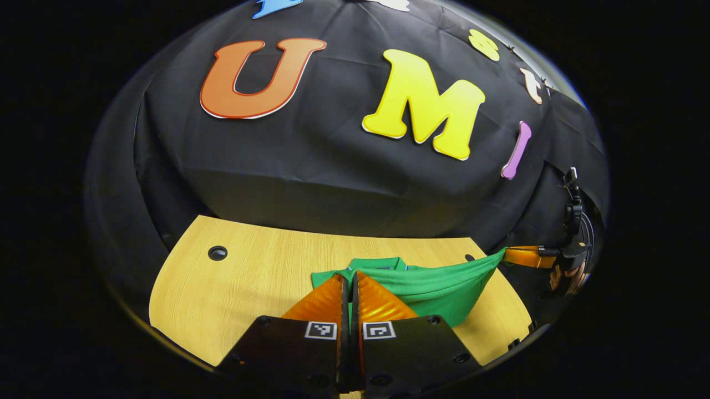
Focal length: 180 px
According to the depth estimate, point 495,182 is 47.4cm from the camera.
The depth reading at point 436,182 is 45.0cm.
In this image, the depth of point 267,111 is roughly 28.3cm.
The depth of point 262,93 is 25.7cm.
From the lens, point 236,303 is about 24.5cm away.
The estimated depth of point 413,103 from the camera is 31.9cm.
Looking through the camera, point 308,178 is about 39.2cm away.
